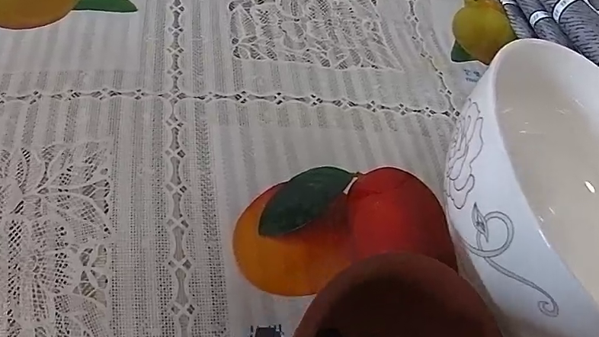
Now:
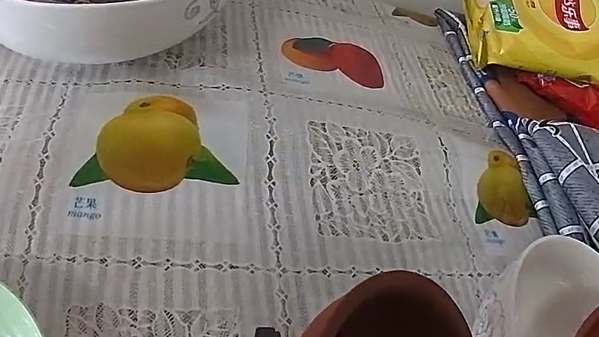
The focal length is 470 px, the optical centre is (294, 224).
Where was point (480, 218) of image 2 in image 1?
[458, 57]
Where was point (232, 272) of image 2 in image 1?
[113, 99]
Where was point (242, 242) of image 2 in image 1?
[132, 68]
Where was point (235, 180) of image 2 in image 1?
[132, 7]
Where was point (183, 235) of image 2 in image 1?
[59, 65]
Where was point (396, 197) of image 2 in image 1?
[344, 25]
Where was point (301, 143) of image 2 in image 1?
out of view
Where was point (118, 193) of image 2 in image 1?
out of view
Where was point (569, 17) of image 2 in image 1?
out of view
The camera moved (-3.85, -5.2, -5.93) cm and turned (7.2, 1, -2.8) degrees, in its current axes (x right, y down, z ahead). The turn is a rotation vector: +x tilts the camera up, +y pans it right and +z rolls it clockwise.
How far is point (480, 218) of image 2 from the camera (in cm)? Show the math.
Same point in image 1: (458, 57)
Lens distortion: too large to triangulate
Depth ≈ 30.0 cm
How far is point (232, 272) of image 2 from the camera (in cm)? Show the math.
Same point in image 1: (113, 99)
Lens distortion: too large to triangulate
Depth ≈ 22.2 cm
